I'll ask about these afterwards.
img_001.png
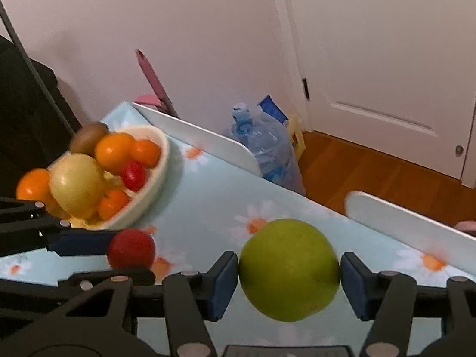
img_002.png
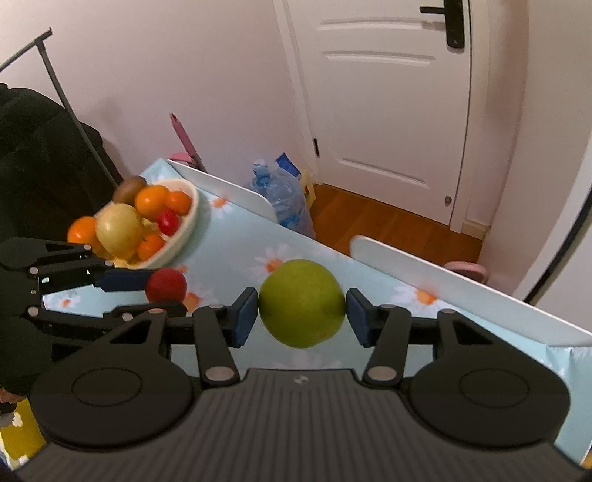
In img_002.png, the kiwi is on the left.
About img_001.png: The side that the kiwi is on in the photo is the left.
